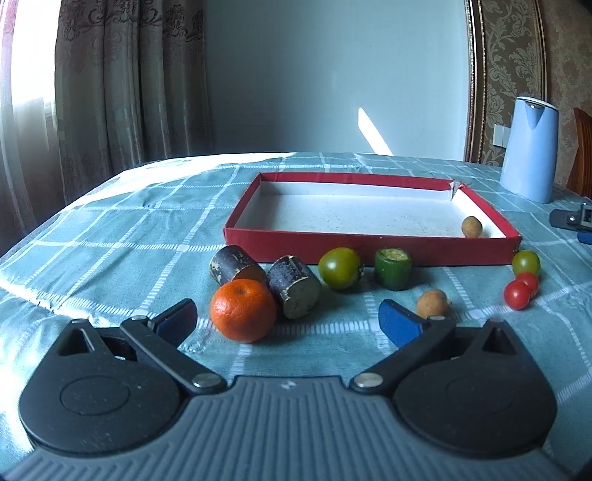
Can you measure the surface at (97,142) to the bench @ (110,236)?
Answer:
Approximately 67.7 cm.
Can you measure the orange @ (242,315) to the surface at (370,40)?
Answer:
Approximately 122.8 cm.
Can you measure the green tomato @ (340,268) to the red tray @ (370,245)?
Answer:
Approximately 4.0 cm.
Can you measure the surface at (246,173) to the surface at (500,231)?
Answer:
Approximately 43.9 cm.
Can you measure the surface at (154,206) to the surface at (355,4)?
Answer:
Approximately 118.7 cm.
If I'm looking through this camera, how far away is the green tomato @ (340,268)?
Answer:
Approximately 20.8 cm.
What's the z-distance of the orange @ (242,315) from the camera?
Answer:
Approximately 15.9 cm.
